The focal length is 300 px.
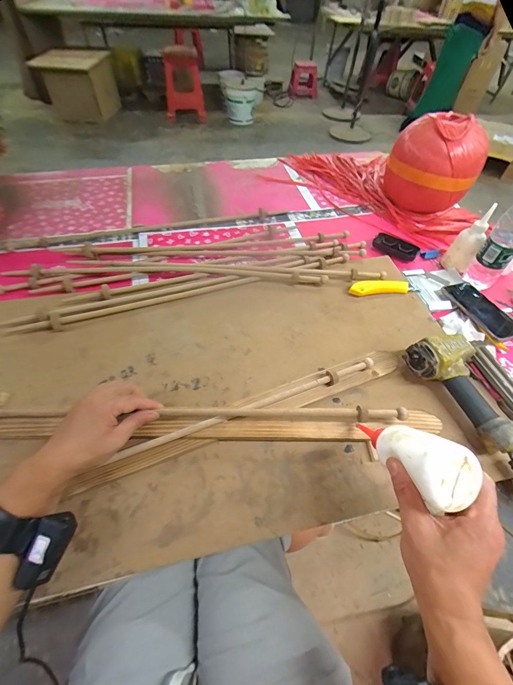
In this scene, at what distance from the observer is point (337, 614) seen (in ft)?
2.674

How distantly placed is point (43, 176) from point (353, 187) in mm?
919

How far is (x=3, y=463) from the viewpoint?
1.410 ft

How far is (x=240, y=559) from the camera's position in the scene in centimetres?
42.3

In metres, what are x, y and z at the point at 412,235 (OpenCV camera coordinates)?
(0.401, -0.276, 0.784)

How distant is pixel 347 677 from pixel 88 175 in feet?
4.095

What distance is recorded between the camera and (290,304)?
0.632m

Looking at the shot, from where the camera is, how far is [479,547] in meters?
0.266

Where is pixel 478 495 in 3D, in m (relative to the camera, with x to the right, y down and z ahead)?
(0.208, 0.144, 0.286)

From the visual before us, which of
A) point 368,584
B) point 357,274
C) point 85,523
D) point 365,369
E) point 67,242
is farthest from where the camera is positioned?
point 368,584

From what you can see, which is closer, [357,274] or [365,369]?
[365,369]

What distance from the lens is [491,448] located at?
443mm

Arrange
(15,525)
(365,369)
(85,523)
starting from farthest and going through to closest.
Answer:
1. (365,369)
2. (85,523)
3. (15,525)

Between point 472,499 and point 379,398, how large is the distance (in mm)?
244

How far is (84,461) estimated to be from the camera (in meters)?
0.367

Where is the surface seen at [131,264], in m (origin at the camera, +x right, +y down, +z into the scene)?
(-0.279, -0.175, 0.682)

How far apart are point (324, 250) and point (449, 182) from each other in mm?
346

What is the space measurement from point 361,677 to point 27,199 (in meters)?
1.529

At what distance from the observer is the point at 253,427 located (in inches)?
18.18

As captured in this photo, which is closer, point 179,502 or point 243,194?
point 179,502

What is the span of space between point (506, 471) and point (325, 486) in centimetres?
26.9

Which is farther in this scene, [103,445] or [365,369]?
[365,369]

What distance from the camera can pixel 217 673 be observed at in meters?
0.350
